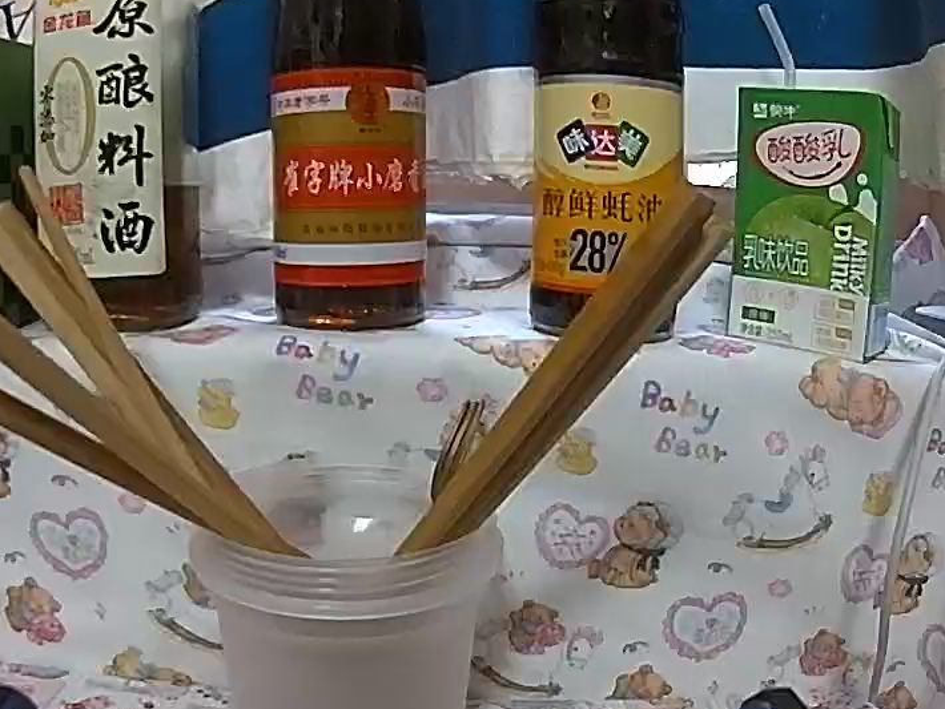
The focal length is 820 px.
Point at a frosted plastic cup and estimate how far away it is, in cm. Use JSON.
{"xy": [345, 648], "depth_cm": 21.8}
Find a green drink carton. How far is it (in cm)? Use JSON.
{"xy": [819, 149], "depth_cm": 27.2}
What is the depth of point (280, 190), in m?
0.306
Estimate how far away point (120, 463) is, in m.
0.208
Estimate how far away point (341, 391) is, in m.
0.290
